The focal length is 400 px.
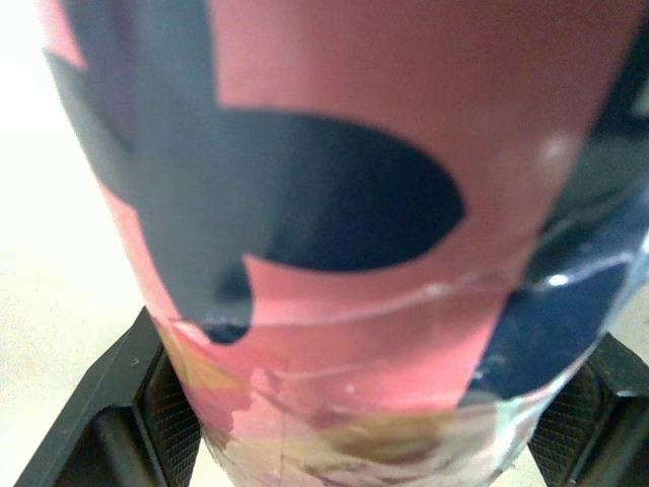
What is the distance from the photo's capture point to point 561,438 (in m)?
0.068

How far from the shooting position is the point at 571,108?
4.2 centimetres

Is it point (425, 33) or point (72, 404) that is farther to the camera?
point (72, 404)

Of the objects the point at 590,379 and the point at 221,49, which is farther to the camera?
the point at 590,379

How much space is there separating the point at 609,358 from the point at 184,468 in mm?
76

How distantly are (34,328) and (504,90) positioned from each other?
0.429ft

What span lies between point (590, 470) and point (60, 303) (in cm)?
13.2

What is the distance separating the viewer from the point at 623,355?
0.063m

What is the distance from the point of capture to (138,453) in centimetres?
6.2

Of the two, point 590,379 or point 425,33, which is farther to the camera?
point 590,379

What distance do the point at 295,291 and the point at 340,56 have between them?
2.6 cm

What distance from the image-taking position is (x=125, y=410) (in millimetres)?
58

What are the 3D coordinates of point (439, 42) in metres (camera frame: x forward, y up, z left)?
(0.038, 0.019, -0.011)

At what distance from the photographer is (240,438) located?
6.1 centimetres

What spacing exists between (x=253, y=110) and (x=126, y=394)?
4.7 centimetres

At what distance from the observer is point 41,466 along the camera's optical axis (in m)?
0.053

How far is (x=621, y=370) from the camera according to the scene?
2.39 inches

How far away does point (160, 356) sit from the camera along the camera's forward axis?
0.066m

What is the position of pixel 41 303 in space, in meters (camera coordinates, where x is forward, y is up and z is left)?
(0.114, -0.019, 0.083)

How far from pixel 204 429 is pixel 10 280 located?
8.4 cm

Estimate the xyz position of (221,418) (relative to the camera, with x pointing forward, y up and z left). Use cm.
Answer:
(6.1, -2.8, 1.6)
